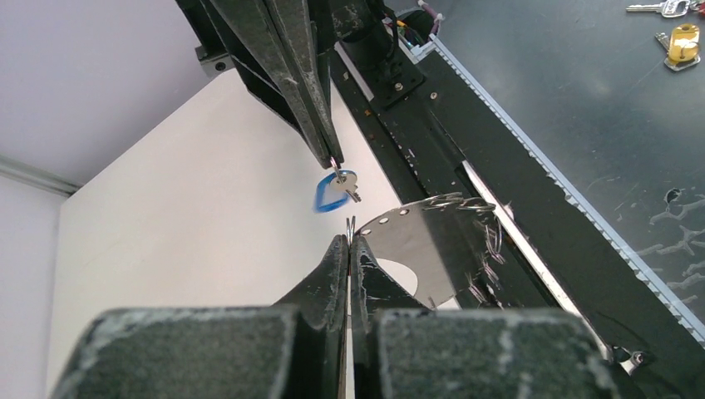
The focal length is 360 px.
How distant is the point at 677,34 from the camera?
365 millimetres

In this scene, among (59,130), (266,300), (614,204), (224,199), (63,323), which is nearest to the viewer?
(614,204)

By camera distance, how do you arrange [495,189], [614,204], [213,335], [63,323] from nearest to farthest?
[213,335]
[614,204]
[495,189]
[63,323]

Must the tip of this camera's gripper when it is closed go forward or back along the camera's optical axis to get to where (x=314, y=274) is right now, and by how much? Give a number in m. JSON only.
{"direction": "back", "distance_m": 0.046}

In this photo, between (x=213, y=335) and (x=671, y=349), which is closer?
(x=213, y=335)

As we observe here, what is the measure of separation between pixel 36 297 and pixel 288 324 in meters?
0.93

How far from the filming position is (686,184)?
321mm

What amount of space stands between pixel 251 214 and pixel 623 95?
49.7 centimetres

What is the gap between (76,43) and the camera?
2.161 ft

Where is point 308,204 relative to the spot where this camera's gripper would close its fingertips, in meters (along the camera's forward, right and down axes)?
(0.365, -0.065, -0.013)

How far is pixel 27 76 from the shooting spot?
66.9cm

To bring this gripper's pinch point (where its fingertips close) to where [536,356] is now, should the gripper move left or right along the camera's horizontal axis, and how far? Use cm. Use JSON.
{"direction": "right", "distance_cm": 1.8}

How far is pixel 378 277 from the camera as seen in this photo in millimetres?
100

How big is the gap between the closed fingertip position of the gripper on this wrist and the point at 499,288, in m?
0.27

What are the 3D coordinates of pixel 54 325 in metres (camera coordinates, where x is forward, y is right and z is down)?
(0.679, -0.576, 0.239)

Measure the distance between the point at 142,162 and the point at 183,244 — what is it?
0.877ft

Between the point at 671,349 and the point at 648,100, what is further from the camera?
the point at 648,100

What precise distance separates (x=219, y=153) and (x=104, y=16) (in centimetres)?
32.4

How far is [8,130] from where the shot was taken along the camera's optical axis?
731 mm

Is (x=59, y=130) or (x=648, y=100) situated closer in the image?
(x=648, y=100)

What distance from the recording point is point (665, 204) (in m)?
0.32

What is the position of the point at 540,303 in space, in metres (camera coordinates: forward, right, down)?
(0.341, 0.179, 0.099)

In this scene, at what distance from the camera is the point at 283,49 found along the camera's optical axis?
0.15 metres

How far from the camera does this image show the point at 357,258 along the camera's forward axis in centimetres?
11.8

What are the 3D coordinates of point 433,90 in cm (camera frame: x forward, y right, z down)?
(48.1, 10.7, -14.9)

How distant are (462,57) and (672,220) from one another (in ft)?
0.99

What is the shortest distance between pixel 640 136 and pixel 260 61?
38.0 centimetres
